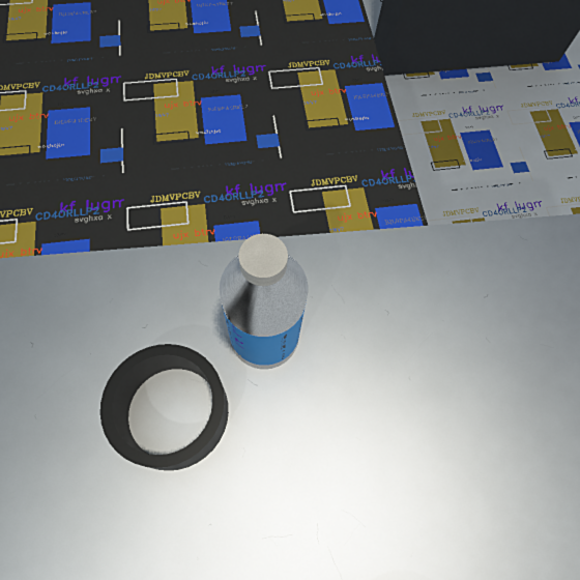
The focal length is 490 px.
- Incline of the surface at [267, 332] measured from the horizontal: 89 deg
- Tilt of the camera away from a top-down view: 23 deg
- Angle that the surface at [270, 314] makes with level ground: 61 deg
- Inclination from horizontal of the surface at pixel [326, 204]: 0 deg
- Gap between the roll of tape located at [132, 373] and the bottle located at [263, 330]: 1.0 in
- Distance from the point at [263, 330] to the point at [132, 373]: 5.1 in
